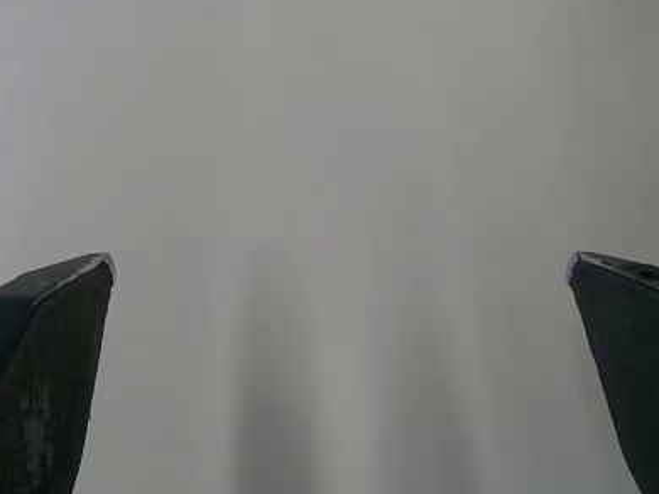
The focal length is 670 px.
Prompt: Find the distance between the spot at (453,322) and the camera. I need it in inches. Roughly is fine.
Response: about 6 in

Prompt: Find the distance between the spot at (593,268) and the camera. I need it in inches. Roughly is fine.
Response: about 4 in

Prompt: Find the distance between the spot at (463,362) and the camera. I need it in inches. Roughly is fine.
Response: about 6 in

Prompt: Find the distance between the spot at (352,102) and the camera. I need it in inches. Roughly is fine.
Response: about 7 in

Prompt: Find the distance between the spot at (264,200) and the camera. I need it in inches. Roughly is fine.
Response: about 7 in

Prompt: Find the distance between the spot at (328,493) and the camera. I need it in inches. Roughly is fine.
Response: about 5 in

